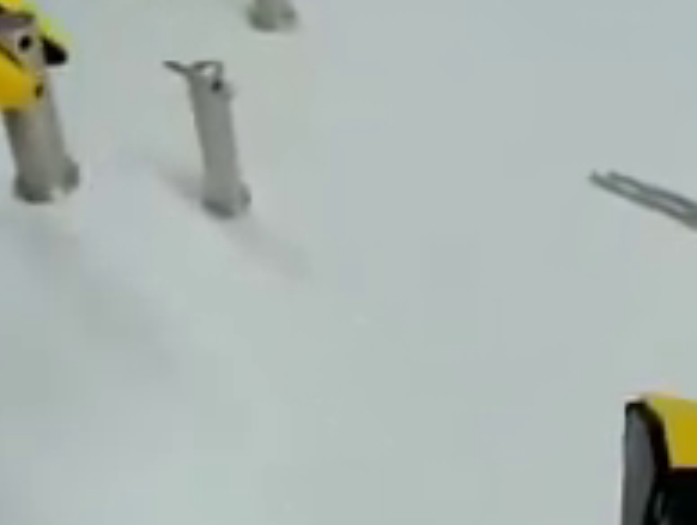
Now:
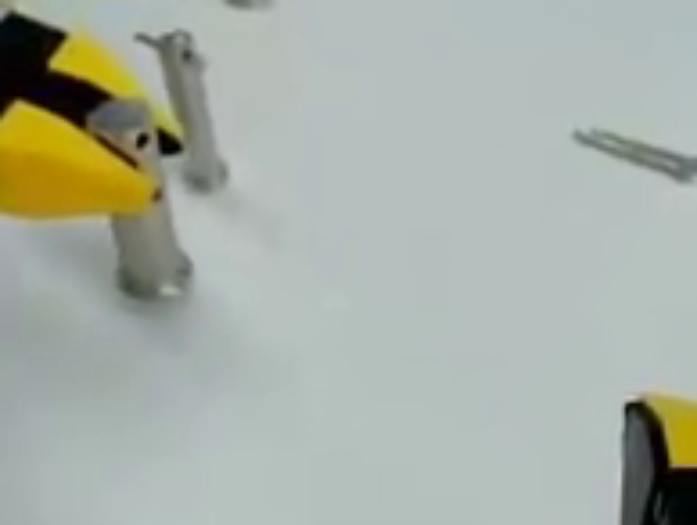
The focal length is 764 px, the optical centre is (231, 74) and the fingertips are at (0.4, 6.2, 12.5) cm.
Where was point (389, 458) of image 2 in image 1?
[396, 481]
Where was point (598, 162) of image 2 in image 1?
[612, 204]
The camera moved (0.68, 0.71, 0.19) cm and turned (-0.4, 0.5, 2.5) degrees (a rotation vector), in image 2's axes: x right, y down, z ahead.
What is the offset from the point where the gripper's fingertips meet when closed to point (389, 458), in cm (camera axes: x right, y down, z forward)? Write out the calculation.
Same point in image 1: (396, 481)
Lens distortion: too large to triangulate
Depth ≈ 18.2 cm
Right of the camera ≈ 4.2 cm
Down from the camera ≈ 10.2 cm
Offset = (right, down, depth) − fingertips = (4.2, 10.2, 18.2) − (0.4, 6.2, 12.5) = (3.8, 4.0, 5.7) cm
Would closing now pinch that exact spot? no
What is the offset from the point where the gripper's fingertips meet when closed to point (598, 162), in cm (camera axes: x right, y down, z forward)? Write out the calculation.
Same point in image 1: (612, 204)
Lens distortion: too large to triangulate
Depth ≈ 26.4 cm
Right of the camera ≈ 13.9 cm
Down from the camera ≈ 3.3 cm
Offset = (right, down, depth) − fingertips = (13.9, 3.3, 26.4) − (0.4, 6.2, 12.5) = (13.5, -2.9, 13.9) cm
Would closing now pinch that exact spot? no
